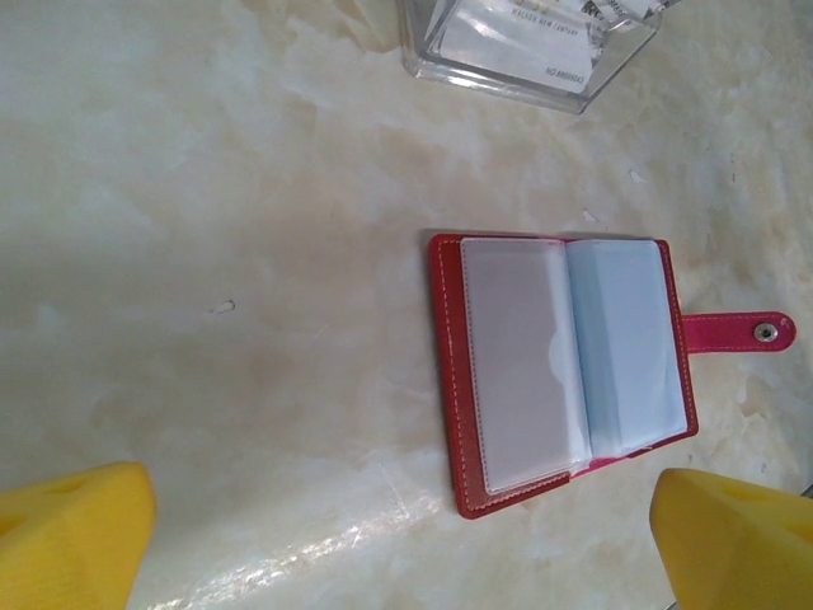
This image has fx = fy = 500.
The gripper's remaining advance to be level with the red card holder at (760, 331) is 157 millimetres.
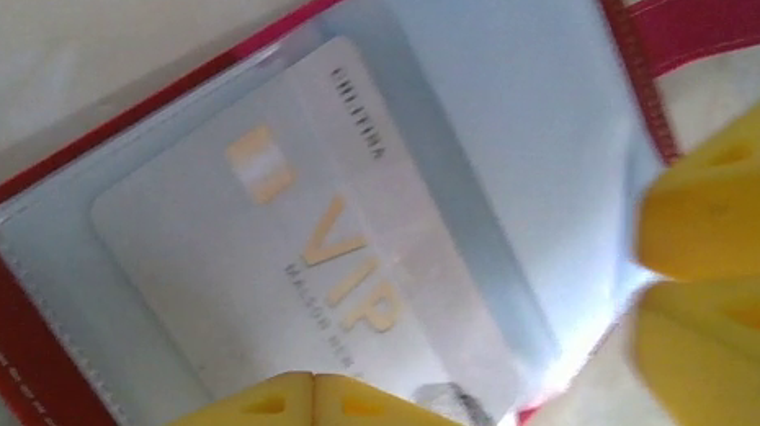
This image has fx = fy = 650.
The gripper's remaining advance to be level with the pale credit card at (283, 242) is 20 millimetres.
